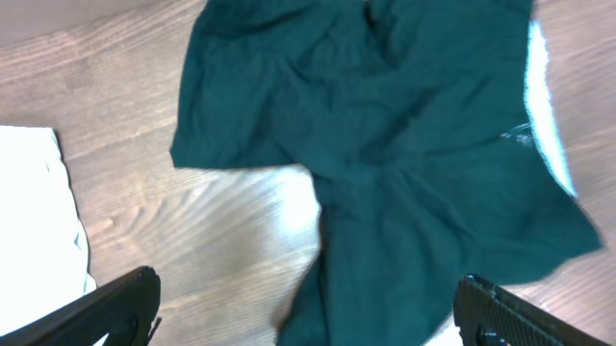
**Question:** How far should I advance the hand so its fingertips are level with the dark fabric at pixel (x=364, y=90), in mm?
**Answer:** approx. 336 millimetres

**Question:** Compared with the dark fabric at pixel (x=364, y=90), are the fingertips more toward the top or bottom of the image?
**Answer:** bottom

